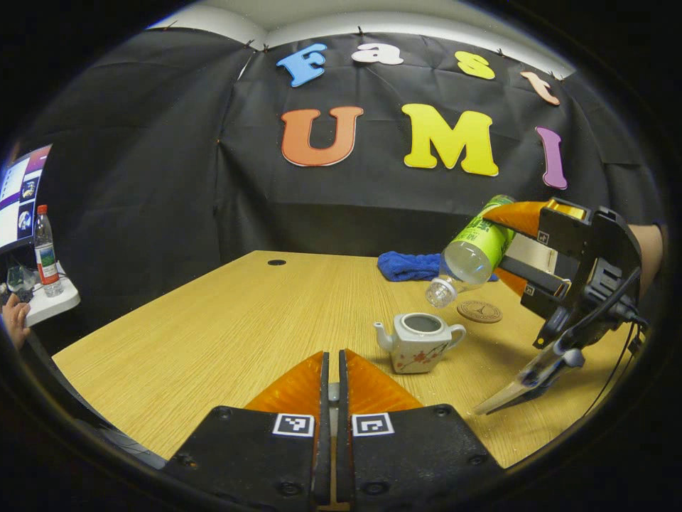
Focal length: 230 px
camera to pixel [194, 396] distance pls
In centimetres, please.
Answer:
13.7 centimetres.
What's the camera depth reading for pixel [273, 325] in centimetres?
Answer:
29.3 centimetres.
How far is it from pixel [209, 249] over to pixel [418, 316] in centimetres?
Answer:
78.2 centimetres.
